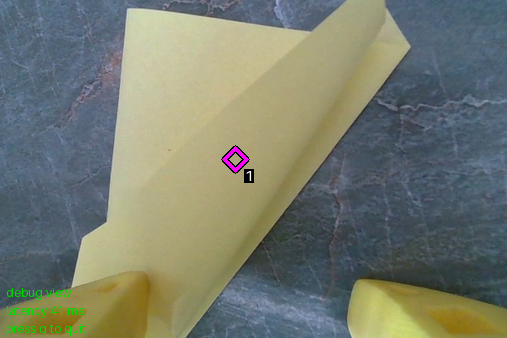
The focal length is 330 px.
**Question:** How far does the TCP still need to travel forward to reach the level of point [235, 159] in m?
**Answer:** 0.016m

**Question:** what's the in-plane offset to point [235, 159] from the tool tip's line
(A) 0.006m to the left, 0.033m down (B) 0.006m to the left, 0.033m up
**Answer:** (B)

